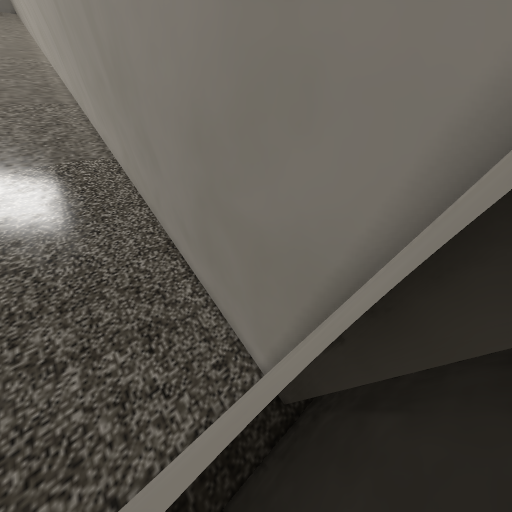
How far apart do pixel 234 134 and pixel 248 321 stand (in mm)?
470

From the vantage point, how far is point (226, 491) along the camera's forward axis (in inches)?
19.26

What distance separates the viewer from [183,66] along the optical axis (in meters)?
0.331

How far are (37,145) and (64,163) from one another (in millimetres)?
311

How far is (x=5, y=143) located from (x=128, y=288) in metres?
1.486

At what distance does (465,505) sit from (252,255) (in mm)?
356

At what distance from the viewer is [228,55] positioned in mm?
248

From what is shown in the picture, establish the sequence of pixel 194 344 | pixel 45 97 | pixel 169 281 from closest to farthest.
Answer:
1. pixel 194 344
2. pixel 169 281
3. pixel 45 97

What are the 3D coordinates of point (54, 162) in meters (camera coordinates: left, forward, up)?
(1.260, 1.226, 0.585)

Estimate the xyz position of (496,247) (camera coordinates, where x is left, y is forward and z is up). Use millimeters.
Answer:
(-165, 134, 6)

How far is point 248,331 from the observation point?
61.4 centimetres

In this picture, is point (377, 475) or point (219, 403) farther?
point (219, 403)

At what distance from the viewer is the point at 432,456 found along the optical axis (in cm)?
18.9

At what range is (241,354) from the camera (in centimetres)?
69.6

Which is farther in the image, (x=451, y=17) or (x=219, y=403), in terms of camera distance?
(x=219, y=403)

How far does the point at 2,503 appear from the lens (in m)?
0.427

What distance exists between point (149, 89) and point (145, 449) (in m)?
0.910

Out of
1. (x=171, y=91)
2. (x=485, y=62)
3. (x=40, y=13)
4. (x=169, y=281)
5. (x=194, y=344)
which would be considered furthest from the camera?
(x=40, y=13)

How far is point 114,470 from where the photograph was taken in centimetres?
48.1

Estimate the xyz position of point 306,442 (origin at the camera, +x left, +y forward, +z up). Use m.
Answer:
(-0.109, 0.421, -0.401)

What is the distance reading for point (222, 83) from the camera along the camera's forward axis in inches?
10.86

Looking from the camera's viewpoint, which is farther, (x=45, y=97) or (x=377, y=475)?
(x=45, y=97)

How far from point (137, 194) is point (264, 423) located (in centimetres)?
126.7
